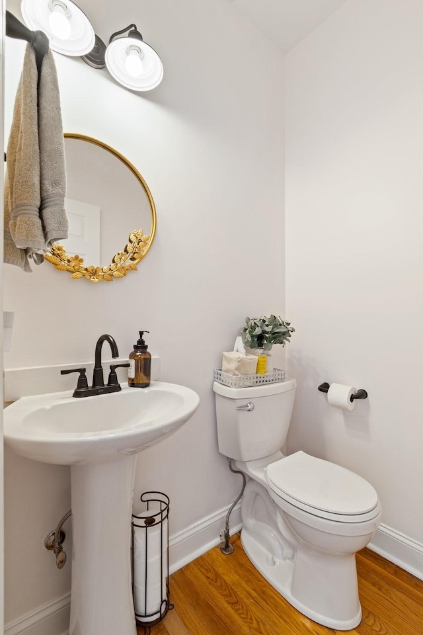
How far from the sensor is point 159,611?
1124 mm

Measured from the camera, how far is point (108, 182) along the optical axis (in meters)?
1.21

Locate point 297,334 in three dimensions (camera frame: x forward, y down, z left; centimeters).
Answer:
(185, 10, -49)

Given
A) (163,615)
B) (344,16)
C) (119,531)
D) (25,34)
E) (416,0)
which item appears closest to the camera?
(25,34)

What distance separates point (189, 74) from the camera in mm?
1465

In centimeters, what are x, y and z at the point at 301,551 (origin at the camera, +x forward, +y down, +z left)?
(122, 89, -34)

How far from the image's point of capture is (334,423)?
65.6 inches

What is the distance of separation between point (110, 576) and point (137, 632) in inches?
13.9

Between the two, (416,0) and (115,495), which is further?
(416,0)

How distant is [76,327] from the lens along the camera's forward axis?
1.14 m

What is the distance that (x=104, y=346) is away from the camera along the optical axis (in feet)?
3.94

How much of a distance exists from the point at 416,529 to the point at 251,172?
1.85 metres

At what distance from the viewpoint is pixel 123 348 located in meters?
1.25

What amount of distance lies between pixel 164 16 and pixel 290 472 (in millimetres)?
1995

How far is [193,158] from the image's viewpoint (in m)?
1.47

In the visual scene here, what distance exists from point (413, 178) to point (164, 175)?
3.53 feet

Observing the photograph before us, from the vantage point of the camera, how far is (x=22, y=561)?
3.33 ft

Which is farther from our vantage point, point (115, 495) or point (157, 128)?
point (157, 128)

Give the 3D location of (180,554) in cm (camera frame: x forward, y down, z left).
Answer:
(139, 102, 13)

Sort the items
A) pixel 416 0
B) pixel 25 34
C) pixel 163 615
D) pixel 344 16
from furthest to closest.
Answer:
pixel 344 16 → pixel 416 0 → pixel 163 615 → pixel 25 34

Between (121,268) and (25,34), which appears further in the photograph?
(121,268)

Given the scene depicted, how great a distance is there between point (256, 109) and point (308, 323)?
1.21 meters

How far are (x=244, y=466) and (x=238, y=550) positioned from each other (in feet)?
1.27
